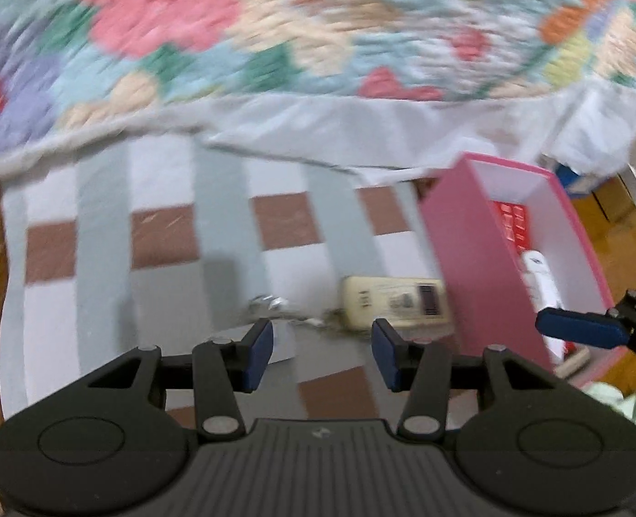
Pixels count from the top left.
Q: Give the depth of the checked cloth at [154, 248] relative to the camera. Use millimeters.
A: 320 millimeters
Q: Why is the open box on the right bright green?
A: It's actually pink.
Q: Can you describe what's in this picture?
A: A black gripper hovers over a checked cloth holding a small cream-coloured device, with an open pink box of items to the right and a colourful floral quilted fabric at the top.
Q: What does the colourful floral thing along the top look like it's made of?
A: It looks like quilted fabric.
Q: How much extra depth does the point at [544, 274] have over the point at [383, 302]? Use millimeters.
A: 82 millimeters
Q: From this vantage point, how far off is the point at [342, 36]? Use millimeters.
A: 286 millimeters
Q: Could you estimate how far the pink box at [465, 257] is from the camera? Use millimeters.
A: 361 millimeters
